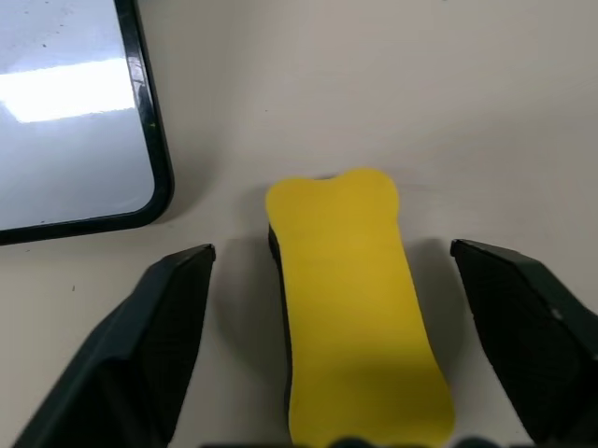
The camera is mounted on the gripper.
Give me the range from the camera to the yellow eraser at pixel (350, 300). It's about 9.0cm away.
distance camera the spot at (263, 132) The spot at (263, 132) sits about 11.3cm away.
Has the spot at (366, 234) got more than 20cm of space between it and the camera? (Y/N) N.
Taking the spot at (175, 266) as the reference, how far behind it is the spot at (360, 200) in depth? Looks like 2.2cm.
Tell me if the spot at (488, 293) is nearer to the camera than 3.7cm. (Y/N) N.
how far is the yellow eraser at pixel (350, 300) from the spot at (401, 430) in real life Approximately 3.0cm.
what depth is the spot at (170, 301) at About 7.2cm.
